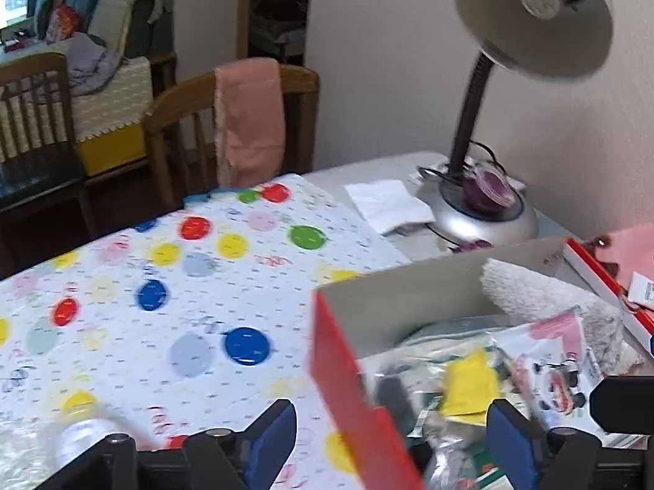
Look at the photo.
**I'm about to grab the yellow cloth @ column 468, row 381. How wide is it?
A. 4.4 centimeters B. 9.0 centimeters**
A. 4.4 centimeters

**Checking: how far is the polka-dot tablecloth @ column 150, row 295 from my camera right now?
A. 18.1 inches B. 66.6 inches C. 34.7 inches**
A. 18.1 inches

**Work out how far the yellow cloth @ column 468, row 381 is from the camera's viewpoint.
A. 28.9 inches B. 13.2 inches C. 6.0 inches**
B. 13.2 inches

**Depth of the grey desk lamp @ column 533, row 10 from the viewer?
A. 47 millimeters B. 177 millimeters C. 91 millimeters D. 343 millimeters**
D. 343 millimeters

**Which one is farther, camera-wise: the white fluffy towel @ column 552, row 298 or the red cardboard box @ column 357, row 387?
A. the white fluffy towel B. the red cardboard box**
A. the white fluffy towel

